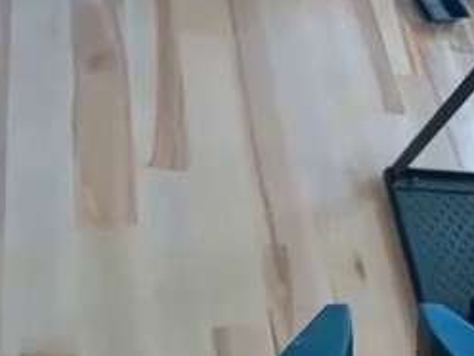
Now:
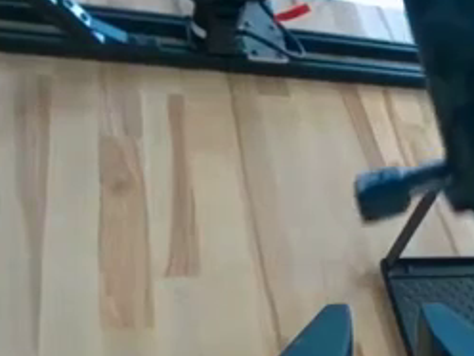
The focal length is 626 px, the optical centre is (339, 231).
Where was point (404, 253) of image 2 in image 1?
[410, 164]
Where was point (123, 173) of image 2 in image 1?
[101, 44]
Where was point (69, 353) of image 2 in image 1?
[40, 247]
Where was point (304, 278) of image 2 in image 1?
[303, 182]
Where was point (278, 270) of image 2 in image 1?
[274, 171]
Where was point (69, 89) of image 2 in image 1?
out of view
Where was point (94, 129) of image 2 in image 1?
out of view
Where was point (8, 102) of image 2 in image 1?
out of view
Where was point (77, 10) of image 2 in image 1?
out of view
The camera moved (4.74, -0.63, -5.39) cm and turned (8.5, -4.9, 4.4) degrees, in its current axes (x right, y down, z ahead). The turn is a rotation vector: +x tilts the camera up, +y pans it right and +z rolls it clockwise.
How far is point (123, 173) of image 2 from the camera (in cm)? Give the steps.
Same point in image 1: (101, 44)
Lens distortion: small
With the camera's turn undone = (101, 44) rotated by (-8.5, 4.9, -4.4) degrees = (157, 161)
Disparity in x = 157 - 123 = 34 px
Pixels from centre = 157 - 339 = -182 px
Depth = (focal length * move right - pixels from centre * move ahead) / disparity = (626 * 4.74 - (-182) * (-5.39)) / 34 = (2967.24 - 980.98) / 34 = 1986.26 / 34 = 58.4 cm
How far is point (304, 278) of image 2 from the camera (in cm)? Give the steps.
Same point in image 1: (303, 182)
Lens distortion: small
With the camera's turn undone = (303, 182) rotated by (-8.5, 4.9, -4.4) degrees = (357, 276)
Disparity in x = 357 - 304 = 53 px
Pixels from centre = 357 - 339 = 18 px
Depth = (focal length * move right - pixels from centre * move ahead) / disparity = (626 * 4.74 - 18 * (-5.39)) / 53 = (2967.24 - (-97.02)) / 53 = 3064.26 / 53 = 57.8 cm
